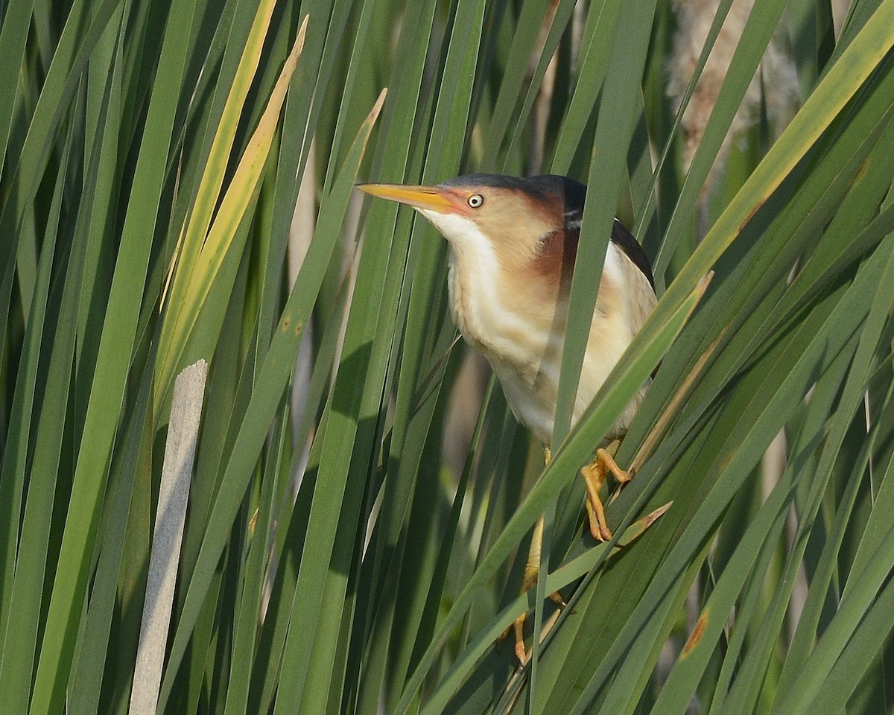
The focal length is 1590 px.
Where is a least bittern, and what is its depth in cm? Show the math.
Pixel: (535, 303)
Edge pixels: (492, 174), (609, 535)
Size in pixels = √((609 - 492)² + (535 - 174)²) = 379 px
True size ≈ 19.0 cm
Depth = focal length × true size / size in pixels = 1590 × 19.0 / 379 = 79.7 cm
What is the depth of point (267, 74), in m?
0.682
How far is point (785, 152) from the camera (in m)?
0.536
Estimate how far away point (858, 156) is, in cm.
55.1
